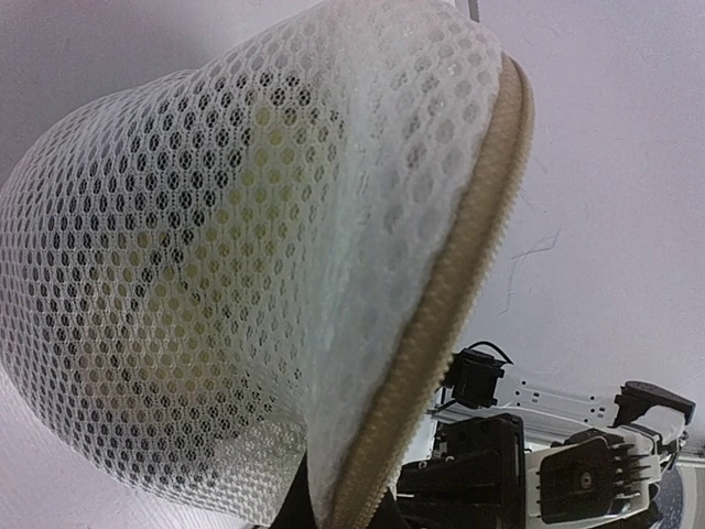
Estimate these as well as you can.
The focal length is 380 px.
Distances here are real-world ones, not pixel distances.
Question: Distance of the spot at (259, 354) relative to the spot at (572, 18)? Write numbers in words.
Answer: twenty-nine inches

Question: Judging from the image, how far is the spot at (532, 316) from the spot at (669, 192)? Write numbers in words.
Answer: fifteen inches

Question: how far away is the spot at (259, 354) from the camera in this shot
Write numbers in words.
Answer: four inches

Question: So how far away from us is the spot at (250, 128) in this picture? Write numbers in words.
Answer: three inches

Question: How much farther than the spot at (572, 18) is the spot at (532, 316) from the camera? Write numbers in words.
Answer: eight inches

